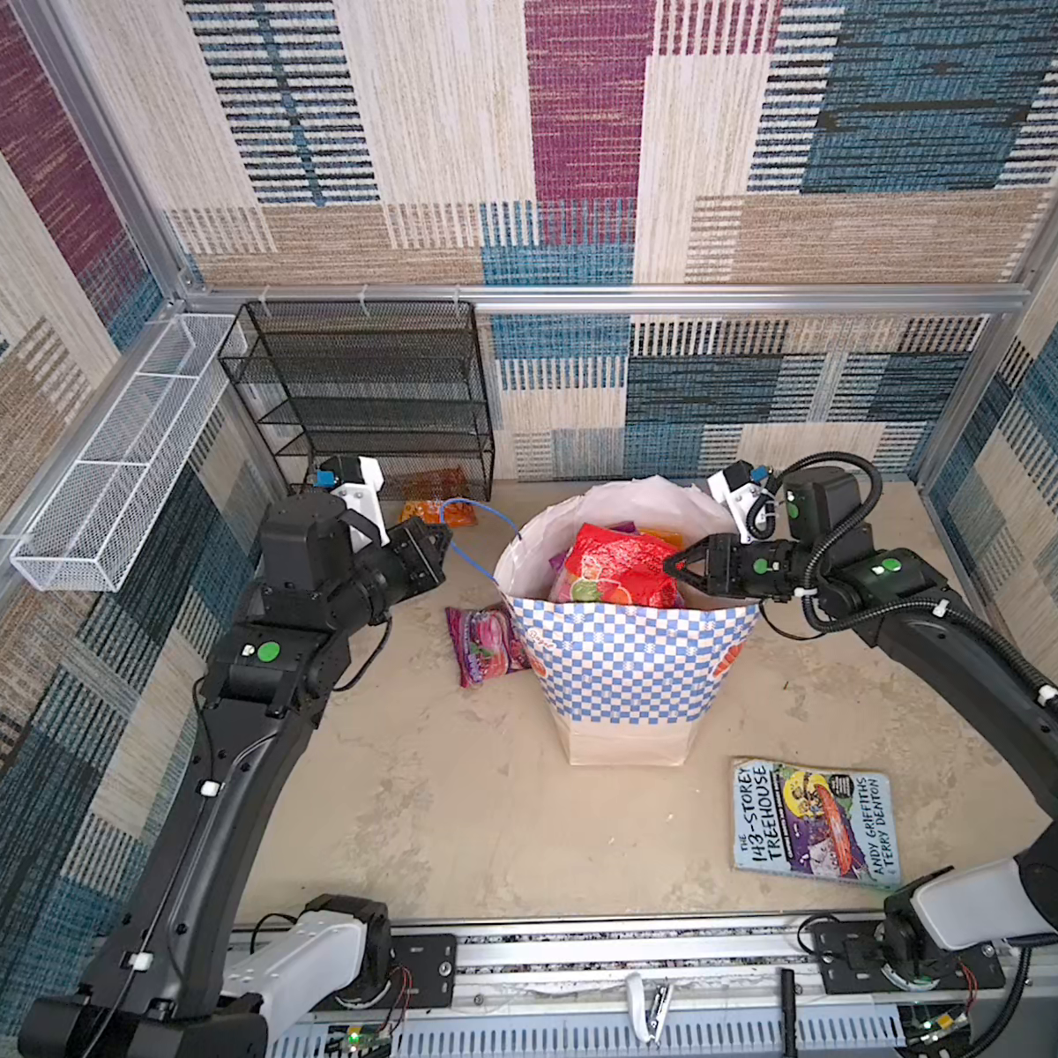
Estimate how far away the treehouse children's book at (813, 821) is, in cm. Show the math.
Edge pixels: (732, 813), (894, 829)
Actual size ~ 19.7 cm
Size in the image = sqrt((894 - 732)**2 + (829 - 813)**2) = 163 px
Focal length ~ 670 px
Distance = focal length * actual size / size in the image = 670 * 19.7 / 163 = 81.0 cm
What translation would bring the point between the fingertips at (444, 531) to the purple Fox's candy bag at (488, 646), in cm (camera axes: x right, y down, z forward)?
0.9, 16.2, 27.1
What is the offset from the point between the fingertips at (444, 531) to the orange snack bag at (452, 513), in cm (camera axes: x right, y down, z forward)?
-7.8, -4.3, 45.9
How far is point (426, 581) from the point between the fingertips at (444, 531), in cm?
11.0
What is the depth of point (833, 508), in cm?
60.9
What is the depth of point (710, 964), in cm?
76.7
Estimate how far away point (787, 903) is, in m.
0.796
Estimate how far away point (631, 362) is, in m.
1.099
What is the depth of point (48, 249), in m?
0.727
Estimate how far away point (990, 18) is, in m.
0.741
